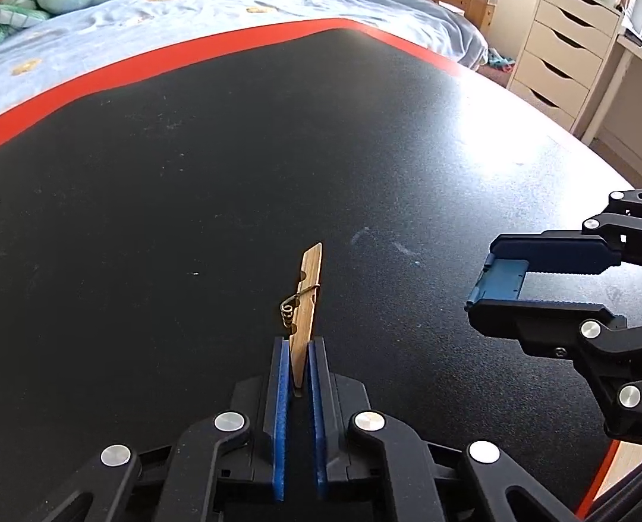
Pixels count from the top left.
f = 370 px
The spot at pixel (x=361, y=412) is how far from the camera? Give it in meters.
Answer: around 0.080 m
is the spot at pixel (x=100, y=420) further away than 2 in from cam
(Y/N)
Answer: Y
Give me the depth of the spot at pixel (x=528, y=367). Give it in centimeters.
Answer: around 16.3 cm
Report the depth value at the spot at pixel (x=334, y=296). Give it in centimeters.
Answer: around 17.7 cm
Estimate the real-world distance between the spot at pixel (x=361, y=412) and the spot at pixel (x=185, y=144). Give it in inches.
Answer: around 8.8 in
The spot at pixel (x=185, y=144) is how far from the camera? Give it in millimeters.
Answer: around 237 mm
